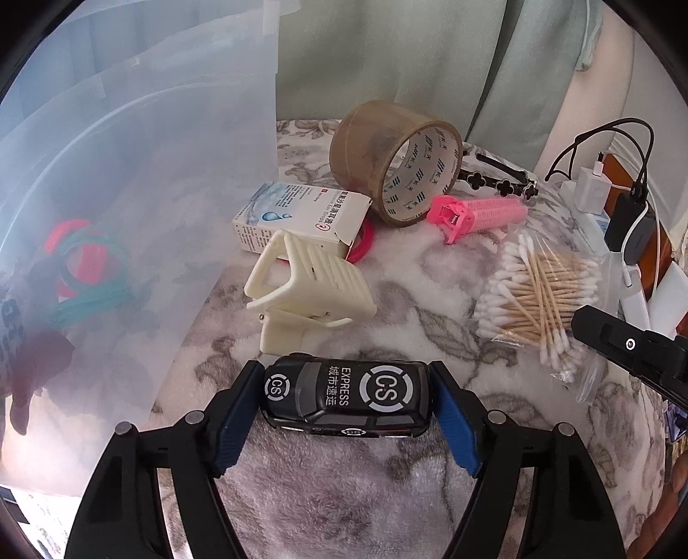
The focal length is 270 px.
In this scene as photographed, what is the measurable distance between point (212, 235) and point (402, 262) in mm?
117

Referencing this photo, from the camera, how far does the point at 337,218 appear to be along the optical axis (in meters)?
0.142

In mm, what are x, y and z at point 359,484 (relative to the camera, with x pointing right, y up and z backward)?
(7, -80, -91)

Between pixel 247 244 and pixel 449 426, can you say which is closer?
pixel 449 426

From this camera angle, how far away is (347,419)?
0.280 feet

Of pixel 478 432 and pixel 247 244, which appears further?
pixel 247 244

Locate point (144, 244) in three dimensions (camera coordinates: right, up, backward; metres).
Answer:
(-0.080, 0.021, -0.083)

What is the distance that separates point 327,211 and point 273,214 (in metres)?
0.032

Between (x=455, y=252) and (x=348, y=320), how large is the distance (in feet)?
0.321

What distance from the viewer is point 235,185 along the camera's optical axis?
0.457ft

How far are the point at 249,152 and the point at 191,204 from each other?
0.061m

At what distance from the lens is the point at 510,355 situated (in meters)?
0.126

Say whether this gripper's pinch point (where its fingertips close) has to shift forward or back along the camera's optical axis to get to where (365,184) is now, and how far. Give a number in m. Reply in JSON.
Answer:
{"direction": "forward", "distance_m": 0.022}

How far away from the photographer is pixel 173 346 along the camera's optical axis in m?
0.123

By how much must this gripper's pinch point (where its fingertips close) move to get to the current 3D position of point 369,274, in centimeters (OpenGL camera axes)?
(1.6, 4.7, -2.7)

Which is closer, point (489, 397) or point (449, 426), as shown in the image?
point (449, 426)

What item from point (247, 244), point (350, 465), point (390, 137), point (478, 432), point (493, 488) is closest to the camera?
point (493, 488)

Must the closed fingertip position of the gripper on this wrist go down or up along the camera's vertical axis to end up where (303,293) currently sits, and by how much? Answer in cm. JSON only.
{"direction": "up", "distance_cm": 3.6}

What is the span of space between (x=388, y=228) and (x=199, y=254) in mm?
127

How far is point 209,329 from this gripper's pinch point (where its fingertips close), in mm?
75

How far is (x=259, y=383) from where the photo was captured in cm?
9.9

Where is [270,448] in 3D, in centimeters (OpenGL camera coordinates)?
(-3.2, -6.7, -9.9)

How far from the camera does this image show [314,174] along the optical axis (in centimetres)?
22.8

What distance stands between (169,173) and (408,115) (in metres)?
0.137

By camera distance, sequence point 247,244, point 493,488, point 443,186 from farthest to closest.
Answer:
1. point 443,186
2. point 247,244
3. point 493,488

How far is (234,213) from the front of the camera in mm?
149

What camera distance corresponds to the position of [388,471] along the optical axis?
0.094m
